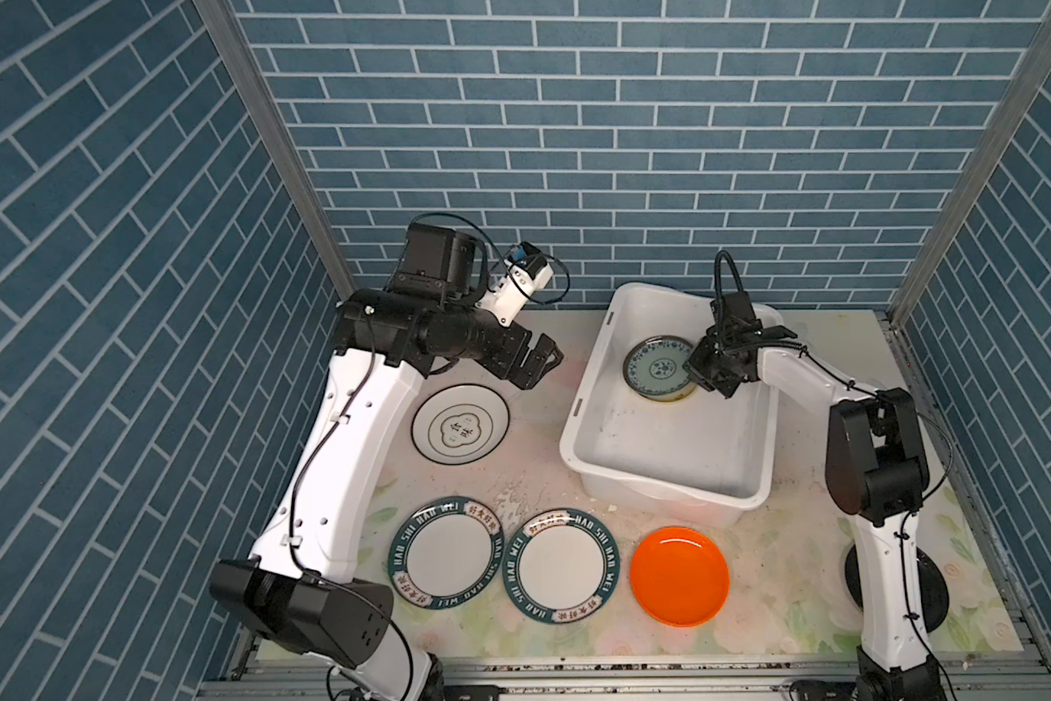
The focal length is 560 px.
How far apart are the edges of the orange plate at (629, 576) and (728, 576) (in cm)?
15.3
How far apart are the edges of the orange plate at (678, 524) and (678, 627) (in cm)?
15.3
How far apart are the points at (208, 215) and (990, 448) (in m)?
1.291
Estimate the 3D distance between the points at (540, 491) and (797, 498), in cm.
44.2
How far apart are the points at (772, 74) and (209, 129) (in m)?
0.837
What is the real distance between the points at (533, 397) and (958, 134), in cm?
88.2
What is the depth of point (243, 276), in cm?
87.2
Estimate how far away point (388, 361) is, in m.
0.461
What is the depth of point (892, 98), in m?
0.913
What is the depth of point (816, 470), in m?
0.992
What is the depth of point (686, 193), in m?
1.044
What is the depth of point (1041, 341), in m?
0.864
